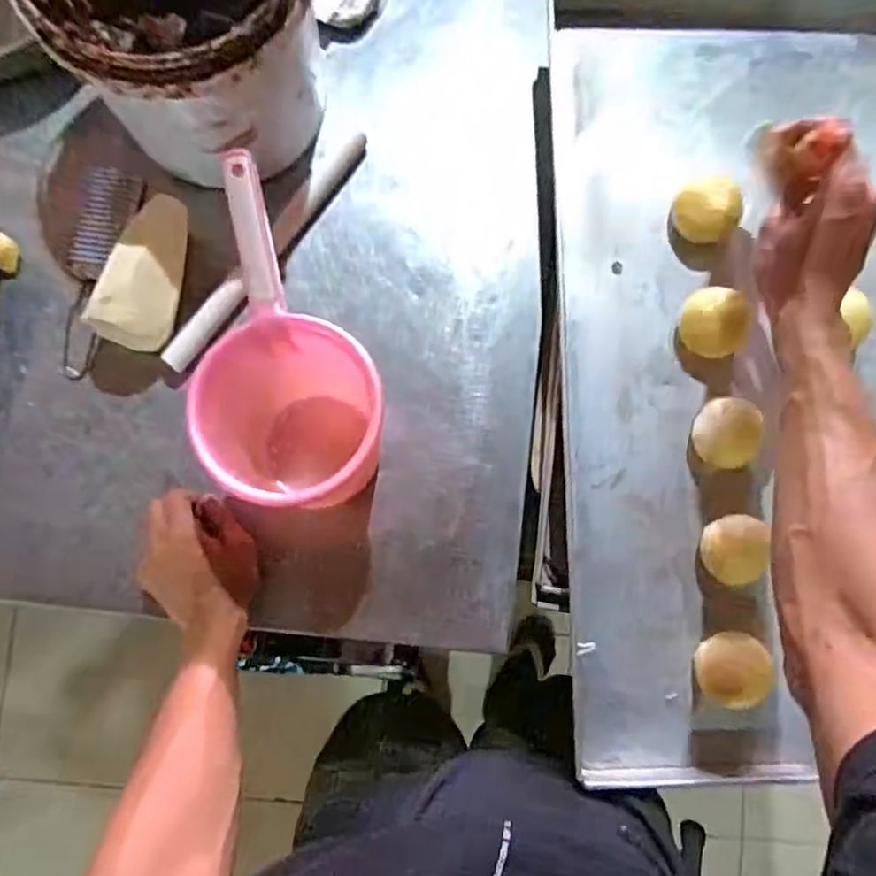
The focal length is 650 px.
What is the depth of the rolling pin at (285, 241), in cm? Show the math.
Edges: (366, 138), (167, 373)
Real size ≈ 28.9 cm
Size in pixels = √((366 - 167)² + (373 - 138)²) = 308 px
Depth = focal length × real size / size in pixels = 650 × 28.9 / 308 = 61.0 cm
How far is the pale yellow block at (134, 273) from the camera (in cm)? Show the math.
Edges: (181, 201), (114, 344)
Real size ≈ 14.0 cm
Size in pixels = √((181 - 114)² + (344 - 201)²) = 158 px
Depth = focal length × real size / size in pixels = 650 × 14.0 / 158 = 57.6 cm
